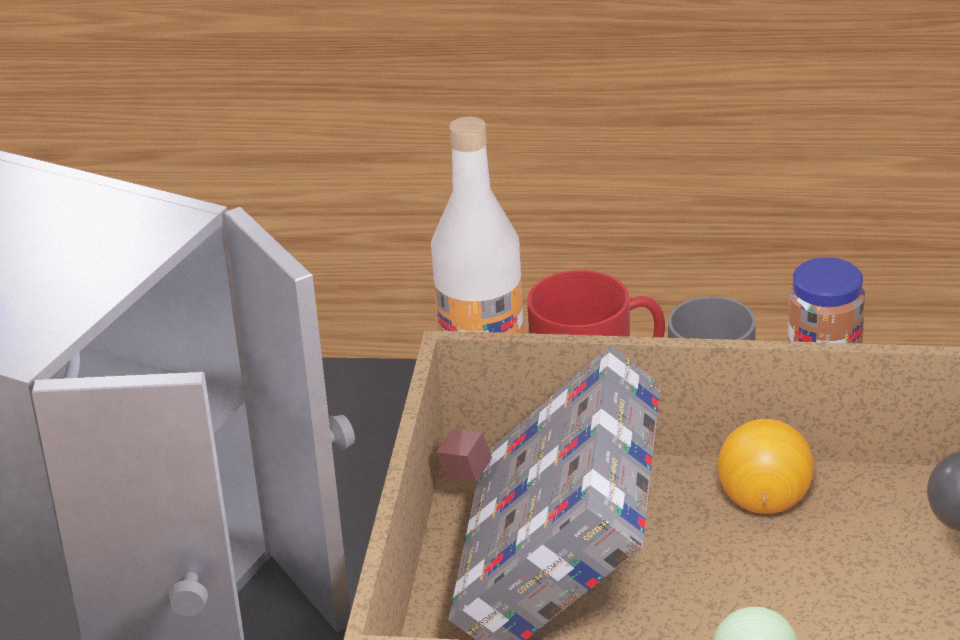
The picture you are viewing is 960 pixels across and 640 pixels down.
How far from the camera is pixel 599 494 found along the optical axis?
1.725 meters

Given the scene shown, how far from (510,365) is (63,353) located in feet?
1.631

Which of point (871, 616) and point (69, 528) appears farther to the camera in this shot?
point (871, 616)

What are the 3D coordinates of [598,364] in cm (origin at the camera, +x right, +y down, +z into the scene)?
(9.7, 3.6, 186.8)

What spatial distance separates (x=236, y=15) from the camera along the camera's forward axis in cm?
441.8

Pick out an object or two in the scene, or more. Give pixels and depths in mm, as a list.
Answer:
- block [464, 455]: 1899 mm

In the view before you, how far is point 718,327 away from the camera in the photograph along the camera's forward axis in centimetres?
208.3

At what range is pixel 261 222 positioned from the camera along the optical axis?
12.419 ft

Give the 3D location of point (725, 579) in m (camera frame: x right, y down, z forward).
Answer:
(0.200, 0.212, 1.866)

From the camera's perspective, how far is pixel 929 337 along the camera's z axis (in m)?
3.415

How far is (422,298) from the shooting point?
357.3 cm

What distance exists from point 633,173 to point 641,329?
1.512ft

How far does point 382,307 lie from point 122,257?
1878 mm

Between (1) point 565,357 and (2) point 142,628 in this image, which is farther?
(1) point 565,357

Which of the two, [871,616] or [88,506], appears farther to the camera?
[871,616]

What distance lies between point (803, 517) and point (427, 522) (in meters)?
0.318

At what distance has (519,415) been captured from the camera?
2.002 m

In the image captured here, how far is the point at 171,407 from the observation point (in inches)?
61.38
